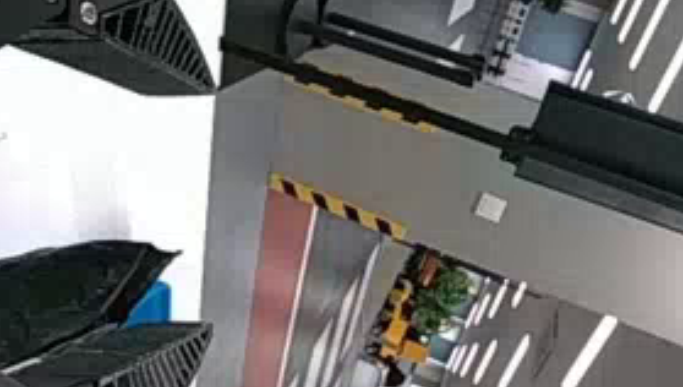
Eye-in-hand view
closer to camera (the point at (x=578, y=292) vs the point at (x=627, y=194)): the point at (x=627, y=194)
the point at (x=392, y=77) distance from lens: 2.70 meters
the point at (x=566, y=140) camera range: 1.56 meters
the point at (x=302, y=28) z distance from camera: 2.51 meters
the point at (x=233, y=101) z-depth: 2.25 meters
